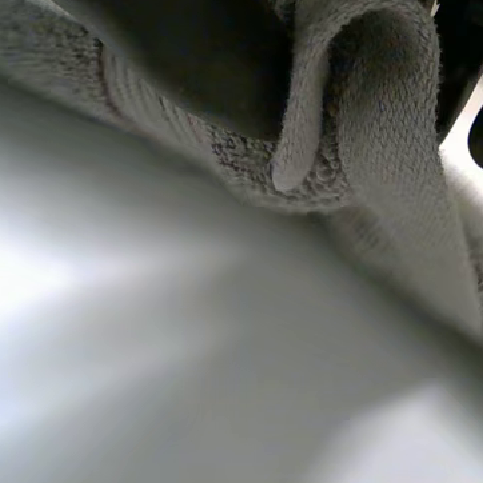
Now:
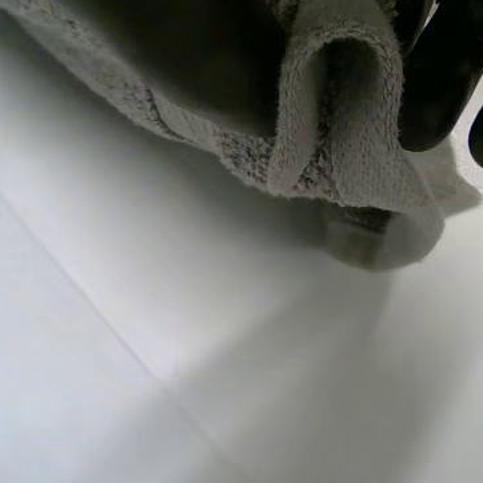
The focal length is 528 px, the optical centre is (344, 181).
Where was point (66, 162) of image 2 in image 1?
[199, 261]
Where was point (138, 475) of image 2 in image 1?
out of view
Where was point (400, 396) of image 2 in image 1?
out of view
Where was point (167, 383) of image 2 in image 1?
out of view
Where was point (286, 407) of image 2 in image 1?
out of view
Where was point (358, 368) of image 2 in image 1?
out of view
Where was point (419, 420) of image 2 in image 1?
out of view
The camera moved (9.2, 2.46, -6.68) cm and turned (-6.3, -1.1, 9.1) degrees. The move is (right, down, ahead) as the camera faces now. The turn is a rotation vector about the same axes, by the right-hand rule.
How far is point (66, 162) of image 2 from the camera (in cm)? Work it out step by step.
Match in image 1: (199, 261)
Lens distortion: small
Corrected for the turn = (199, 261) rotated by (6.3, 1.1, -9.1) degrees = (221, 223)
Disparity in x = 221 − 66 = 155 px
Pixels from centre = 221 − 344 = -123 px
Depth = (focal length × move right − pixels from centre × move ahead) ÷ disparity = (528 × 9.2 − (-123) × (-6.68)) ÷ 155 = (4857.6 − 821.64) ÷ 155 = 4035.96 ÷ 155 = 26.0 cm
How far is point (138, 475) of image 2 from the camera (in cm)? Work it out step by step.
Match in image 1: out of view, so can't triangulate
Depth ≈ 17.5 cm
